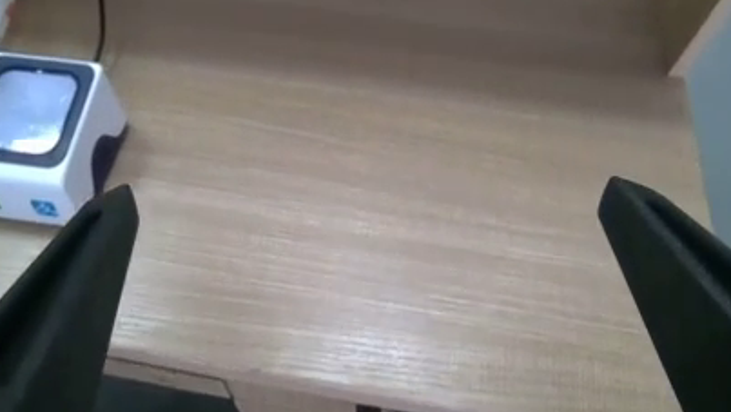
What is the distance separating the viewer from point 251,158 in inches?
18.79

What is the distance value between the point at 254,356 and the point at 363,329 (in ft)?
0.250

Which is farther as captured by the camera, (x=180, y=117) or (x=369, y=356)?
(x=180, y=117)

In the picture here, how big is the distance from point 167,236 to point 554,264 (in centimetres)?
28.6

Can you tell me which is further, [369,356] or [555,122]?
[555,122]

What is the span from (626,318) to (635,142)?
0.540 ft

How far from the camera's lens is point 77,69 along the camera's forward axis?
0.427 m

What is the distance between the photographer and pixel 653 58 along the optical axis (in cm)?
56.8

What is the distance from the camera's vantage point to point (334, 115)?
1.669 feet

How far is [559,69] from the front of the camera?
0.554 meters

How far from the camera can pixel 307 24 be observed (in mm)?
569

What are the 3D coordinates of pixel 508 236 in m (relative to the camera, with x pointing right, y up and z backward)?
(0.107, -0.024, -0.456)

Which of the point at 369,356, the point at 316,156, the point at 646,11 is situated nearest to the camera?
the point at 369,356

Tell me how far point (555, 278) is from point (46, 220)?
37.7 centimetres

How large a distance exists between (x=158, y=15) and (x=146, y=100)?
10.9 centimetres

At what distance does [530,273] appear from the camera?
0.441 m

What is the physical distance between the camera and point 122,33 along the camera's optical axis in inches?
21.52

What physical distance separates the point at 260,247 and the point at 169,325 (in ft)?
0.280

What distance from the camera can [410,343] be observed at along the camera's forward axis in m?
0.404

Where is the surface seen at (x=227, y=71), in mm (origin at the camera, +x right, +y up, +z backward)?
(-123, 119, -528)

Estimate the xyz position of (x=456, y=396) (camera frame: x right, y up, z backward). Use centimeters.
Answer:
(5.9, -12.5, -38.7)

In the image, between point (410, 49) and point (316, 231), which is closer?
point (316, 231)

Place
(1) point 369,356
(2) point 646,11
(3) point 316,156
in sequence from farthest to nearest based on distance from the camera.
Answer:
(2) point 646,11, (3) point 316,156, (1) point 369,356
